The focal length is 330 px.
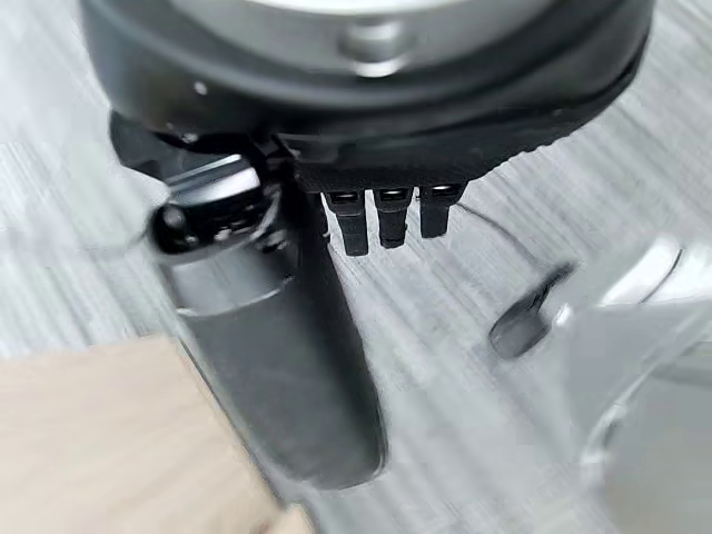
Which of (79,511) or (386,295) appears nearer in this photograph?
(79,511)

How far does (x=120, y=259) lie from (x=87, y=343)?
211mm

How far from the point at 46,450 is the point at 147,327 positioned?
13.86 inches

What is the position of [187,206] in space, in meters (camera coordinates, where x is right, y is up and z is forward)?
(-0.031, 0.013, 0.064)

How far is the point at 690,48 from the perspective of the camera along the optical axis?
0.537m

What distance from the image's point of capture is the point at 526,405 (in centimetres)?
57.1

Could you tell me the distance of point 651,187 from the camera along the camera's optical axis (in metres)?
0.540

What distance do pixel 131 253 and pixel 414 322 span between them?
2.185 feet

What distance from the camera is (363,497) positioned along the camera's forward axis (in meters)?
0.635

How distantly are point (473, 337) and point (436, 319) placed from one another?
0.226 feet

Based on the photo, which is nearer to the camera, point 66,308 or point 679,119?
point 679,119

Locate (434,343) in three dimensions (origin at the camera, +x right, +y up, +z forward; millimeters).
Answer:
(146, -117, 612)

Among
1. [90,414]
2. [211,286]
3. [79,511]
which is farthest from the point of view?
[90,414]

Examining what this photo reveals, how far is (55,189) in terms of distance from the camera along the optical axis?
87.1 centimetres

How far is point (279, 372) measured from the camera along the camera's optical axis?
7.5 cm

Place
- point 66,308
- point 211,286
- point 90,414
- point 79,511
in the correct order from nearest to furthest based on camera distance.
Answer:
point 211,286, point 79,511, point 90,414, point 66,308

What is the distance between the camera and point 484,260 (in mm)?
598

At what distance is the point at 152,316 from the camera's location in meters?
0.762

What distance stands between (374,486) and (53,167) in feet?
3.542

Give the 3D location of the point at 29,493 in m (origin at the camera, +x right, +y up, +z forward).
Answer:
(-0.376, -0.250, 0.391)

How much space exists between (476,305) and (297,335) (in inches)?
22.66

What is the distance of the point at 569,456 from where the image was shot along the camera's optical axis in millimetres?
554

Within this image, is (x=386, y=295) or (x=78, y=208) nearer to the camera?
(x=386, y=295)
